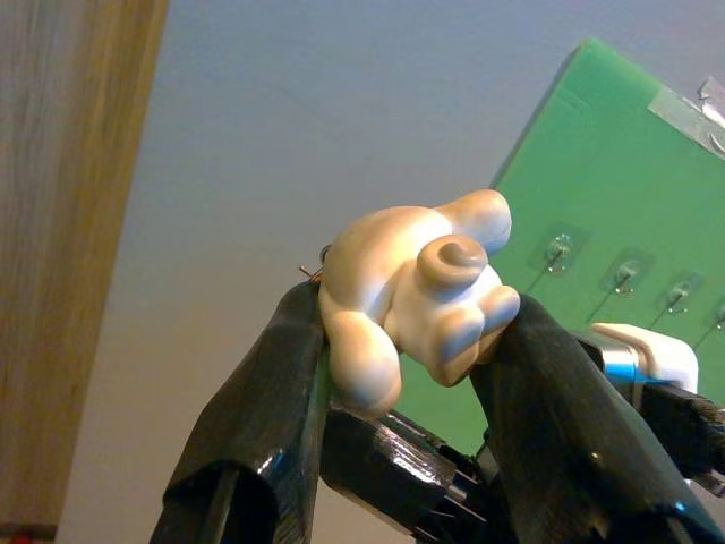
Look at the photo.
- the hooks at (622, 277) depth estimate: 18.3 inches
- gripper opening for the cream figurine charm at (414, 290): 1.3 inches
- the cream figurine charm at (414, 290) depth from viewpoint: 3.1 inches
